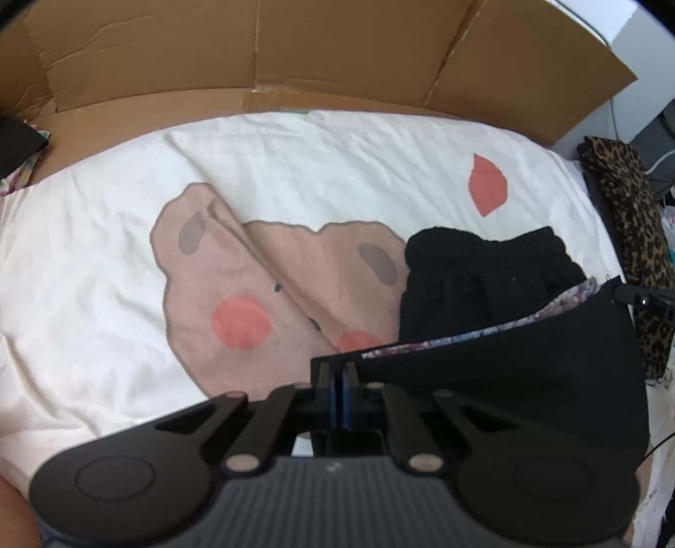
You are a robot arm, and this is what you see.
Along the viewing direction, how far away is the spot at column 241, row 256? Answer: Depth: 7.2 in.
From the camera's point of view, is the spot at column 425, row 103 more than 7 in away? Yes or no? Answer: yes
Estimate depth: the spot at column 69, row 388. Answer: Approximately 5.4 in.
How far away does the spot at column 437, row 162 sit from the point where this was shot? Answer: It's 10.4 in away.
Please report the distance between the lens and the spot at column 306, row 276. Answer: That's 7.9 in.
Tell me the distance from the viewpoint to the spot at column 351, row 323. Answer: That's 7.6 in.
